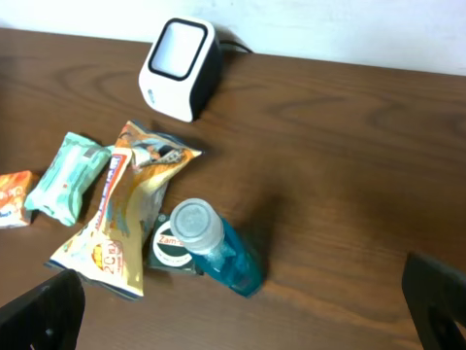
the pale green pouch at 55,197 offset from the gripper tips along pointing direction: 28 centimetres
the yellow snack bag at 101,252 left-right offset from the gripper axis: 13 centimetres left
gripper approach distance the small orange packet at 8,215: 28 centimetres
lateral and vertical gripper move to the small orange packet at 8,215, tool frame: 30 centimetres left and 15 centimetres down
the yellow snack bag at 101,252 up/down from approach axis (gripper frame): 13 centimetres down
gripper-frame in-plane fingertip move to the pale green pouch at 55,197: 23 centimetres left and 12 centimetres down
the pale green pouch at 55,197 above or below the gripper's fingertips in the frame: above
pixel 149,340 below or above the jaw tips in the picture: below
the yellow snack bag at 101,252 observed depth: 31 centimetres
